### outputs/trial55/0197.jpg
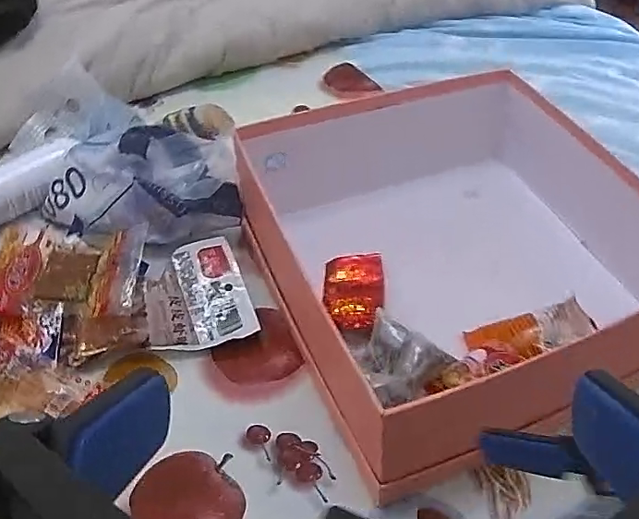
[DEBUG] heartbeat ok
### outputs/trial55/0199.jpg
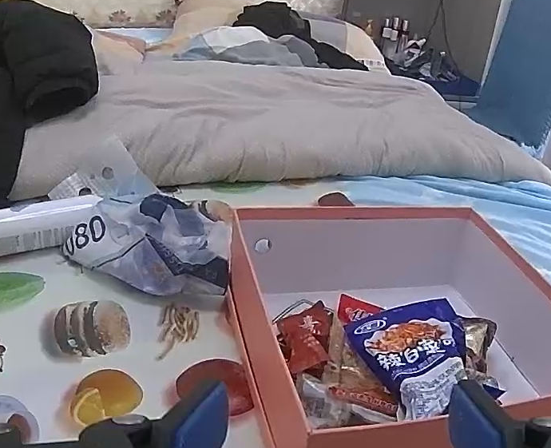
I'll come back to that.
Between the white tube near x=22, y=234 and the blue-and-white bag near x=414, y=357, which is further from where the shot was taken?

white tube

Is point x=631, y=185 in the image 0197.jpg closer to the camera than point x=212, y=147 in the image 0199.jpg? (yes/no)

yes

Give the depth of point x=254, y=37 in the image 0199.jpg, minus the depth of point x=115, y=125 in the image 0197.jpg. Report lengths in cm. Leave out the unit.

74.8

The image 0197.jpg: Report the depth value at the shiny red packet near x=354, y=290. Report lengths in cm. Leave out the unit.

62.7

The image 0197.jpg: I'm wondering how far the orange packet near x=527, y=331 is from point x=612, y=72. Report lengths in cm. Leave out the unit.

56.7

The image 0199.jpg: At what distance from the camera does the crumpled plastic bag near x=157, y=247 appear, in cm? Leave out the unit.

66.9

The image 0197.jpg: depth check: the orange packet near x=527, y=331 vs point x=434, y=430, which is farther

orange packet near x=527, y=331

